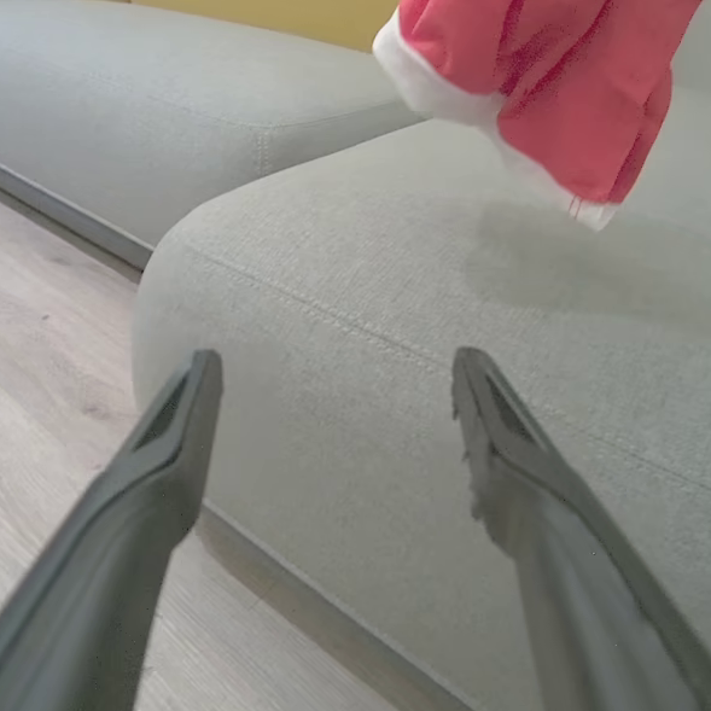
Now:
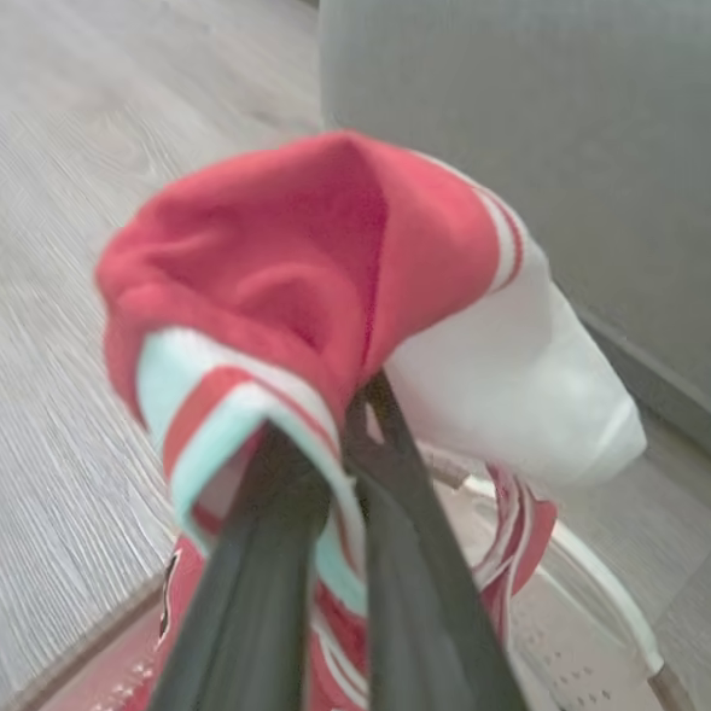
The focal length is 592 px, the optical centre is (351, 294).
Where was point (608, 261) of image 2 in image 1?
[391, 597]
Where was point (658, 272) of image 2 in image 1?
[431, 609]
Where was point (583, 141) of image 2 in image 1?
[350, 493]
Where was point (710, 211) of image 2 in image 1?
[456, 561]
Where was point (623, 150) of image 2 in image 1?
[380, 504]
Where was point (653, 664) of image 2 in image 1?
out of view
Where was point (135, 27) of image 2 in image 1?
out of view
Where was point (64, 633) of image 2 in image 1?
out of view
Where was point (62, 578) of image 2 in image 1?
out of view
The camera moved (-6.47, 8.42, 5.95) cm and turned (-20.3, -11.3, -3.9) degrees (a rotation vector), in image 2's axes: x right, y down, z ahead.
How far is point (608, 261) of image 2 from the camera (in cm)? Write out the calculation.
Same point in image 1: (391, 597)
Lens distortion: small
Corrected for the turn = (391, 597) rotated by (20.3, 11.3, 3.9) degrees = (489, 375)
Disparity in x = 489 − 608 = -119 px
Pixels from centre = 489 − 351 = 138 px
Depth = (focal length × move right − pixels from centre × move ahead) / disparity = (592 × (-6.47) − 138 × 5.95) / (-119) = (-3830.24 − 821.1) / (-119) = -4651.34 / (-119) = 39.1 cm
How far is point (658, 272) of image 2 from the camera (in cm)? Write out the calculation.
Same point in image 1: (431, 609)
Lens distortion: small
Corrected for the turn = (431, 609) rotated by (20.3, 11.3, 3.9) degrees = (526, 389)
Disparity in x = 526 − 658 = -132 px
Pixels from centre = 526 − 351 = 175 px
Depth = (focal length × move right − pixels from centre × move ahead) / disparity = (592 × (-6.47) − 175 × 5.95) / (-132) = (-3830.24 − 1041.25) / (-132) = -4871.49 / (-132) = 36.9 cm
